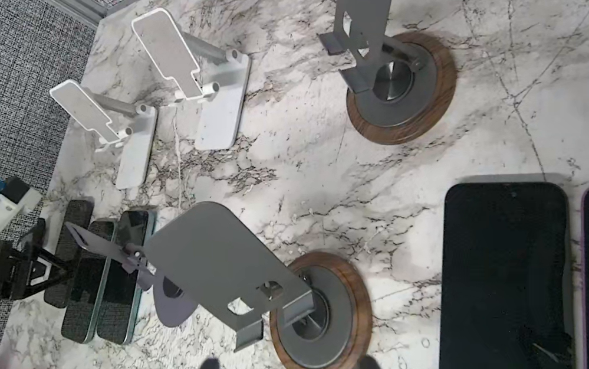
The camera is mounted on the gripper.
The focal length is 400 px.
Q1. Of the point at [425, 78] and the point at [171, 186], which sits deeper in the scene? Tell me briefly.
A1. The point at [171, 186], by depth.

Q2. Next: the point at [188, 205] or the point at [193, 228], which is closer to the camera? Tell me briefly.
A2. The point at [193, 228], it seems.

Q3. Estimate the camera's range to the point at [211, 55]. Use meters. Tell me briefly.
A3. About 0.465m.

Q4. Quick one: depth of the point at [92, 349]? Use meters. Tell me briefly.
A4. About 0.520m from the camera.

Q5. Estimate how far from the lens the point at [514, 278] is. Use meters. Tell me briefly.
A5. Approximately 0.251m.

Q6. How far do you reckon the point at [92, 349] is from the point at [193, 228]? Use meters. Tell me briefly.
A6. Around 0.385m, point to point.

Q7. Can you measure the point at [188, 205] to the point at [425, 78]? Use meters. Tell me briefly.
A7. It comes to 0.301m.

